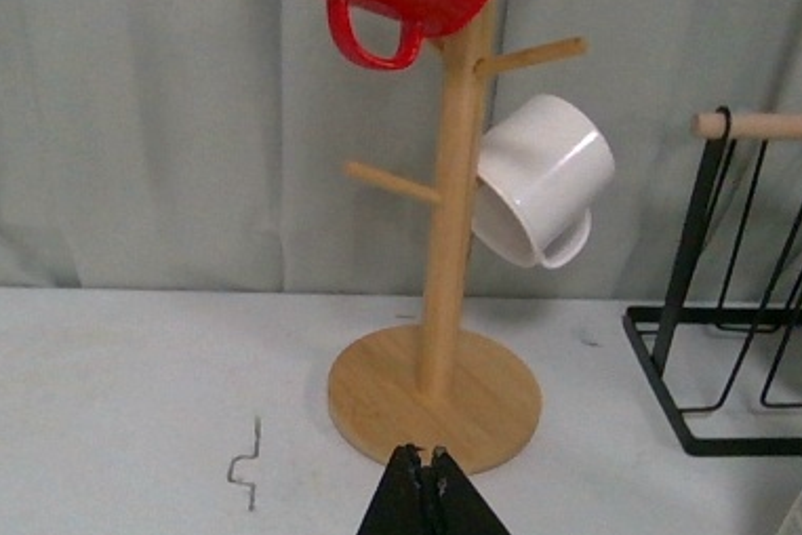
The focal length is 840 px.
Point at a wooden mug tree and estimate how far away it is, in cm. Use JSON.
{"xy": [434, 384], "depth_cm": 48.1}
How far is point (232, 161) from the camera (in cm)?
52.0
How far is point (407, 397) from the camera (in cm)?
48.7
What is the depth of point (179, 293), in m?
0.600
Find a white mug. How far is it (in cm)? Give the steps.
Pixel: (546, 163)
Opposite edges: (507, 258), (569, 103)
Size in pixels = √((569 − 507)² + (258 − 103)²) = 167 px
Physical size ≈ 8.8 cm
Depth = focal length × physical size ÷ size in pixels = 840 × 8.8 ÷ 167 = 44.3 cm
